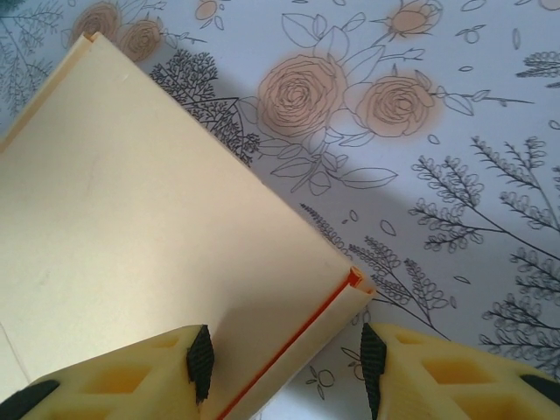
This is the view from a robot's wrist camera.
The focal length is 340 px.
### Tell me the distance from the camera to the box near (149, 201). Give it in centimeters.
11.3 centimeters

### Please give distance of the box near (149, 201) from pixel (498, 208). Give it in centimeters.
11.7 centimeters

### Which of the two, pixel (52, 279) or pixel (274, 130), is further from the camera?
pixel (274, 130)

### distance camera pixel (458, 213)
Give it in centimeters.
11.7 centimeters

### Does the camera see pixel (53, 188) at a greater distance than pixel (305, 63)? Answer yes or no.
no

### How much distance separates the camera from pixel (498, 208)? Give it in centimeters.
11.4 centimeters

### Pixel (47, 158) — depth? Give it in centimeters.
13.3 centimeters

